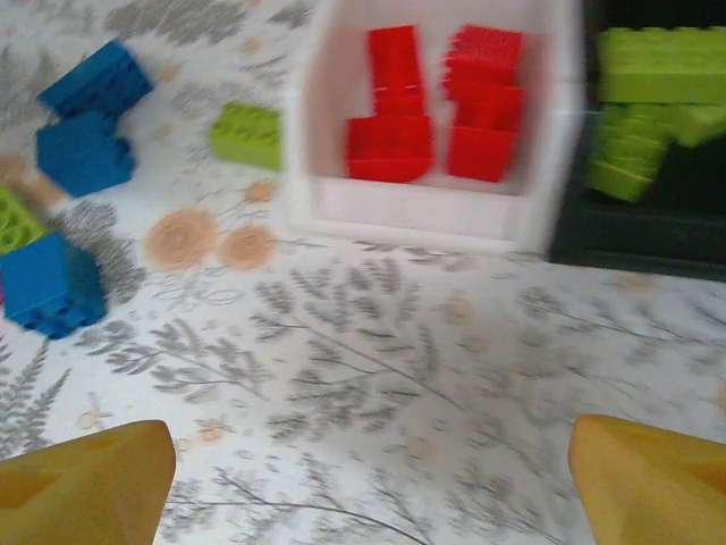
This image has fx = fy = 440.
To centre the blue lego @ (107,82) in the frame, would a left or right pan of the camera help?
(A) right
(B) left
(B) left
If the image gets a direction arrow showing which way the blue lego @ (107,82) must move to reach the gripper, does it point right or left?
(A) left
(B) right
(B) right
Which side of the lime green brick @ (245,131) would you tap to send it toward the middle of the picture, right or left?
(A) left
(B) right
(A) left
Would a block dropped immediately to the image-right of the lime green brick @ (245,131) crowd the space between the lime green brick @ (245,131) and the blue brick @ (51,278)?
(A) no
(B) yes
(A) no
